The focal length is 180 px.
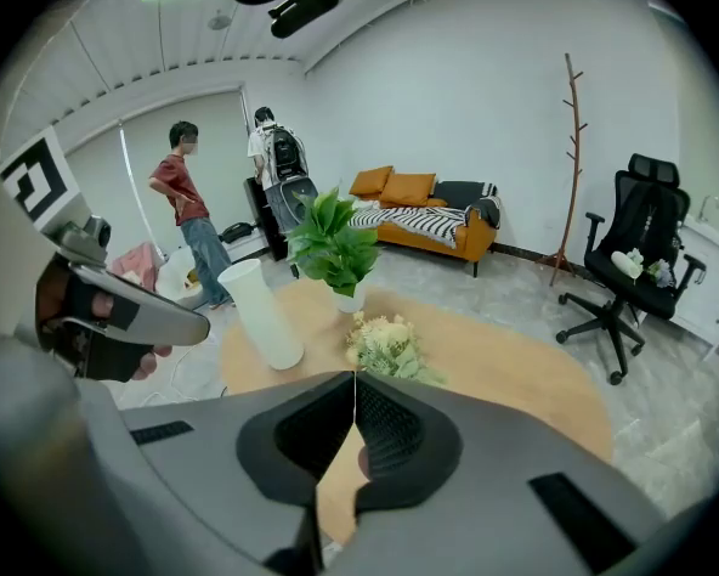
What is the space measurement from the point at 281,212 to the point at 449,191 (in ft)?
5.215

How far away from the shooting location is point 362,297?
1.625 ft

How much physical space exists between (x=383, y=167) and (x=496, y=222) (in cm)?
149.0

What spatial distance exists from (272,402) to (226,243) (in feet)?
9.268

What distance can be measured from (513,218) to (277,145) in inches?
84.13

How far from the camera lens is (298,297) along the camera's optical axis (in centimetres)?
61.9

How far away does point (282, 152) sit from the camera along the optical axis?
1246 millimetres

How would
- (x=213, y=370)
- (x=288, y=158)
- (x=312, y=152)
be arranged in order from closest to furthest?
(x=213, y=370) < (x=288, y=158) < (x=312, y=152)

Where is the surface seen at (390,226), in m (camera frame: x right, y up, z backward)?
(0.283, 0.557, -1.603)

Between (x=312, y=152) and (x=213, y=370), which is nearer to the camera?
(x=213, y=370)

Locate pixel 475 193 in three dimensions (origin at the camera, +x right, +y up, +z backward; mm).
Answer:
(1048, 839, -1379)

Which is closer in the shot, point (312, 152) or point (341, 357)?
point (341, 357)

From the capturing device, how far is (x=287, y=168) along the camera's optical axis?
1333mm

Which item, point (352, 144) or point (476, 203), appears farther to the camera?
point (352, 144)

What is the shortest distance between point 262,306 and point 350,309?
0.804 feet

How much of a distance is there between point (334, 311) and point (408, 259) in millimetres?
1322

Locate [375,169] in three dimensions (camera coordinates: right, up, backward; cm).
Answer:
(20.4, 144.2, -198.9)

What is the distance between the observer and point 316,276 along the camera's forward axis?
0.434 meters

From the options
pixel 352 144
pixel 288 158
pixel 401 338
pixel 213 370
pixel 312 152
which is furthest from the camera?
pixel 312 152

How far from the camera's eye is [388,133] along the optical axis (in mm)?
1686

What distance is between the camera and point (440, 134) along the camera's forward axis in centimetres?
135.0

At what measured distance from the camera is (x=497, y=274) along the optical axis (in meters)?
1.277

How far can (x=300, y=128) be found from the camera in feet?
7.068
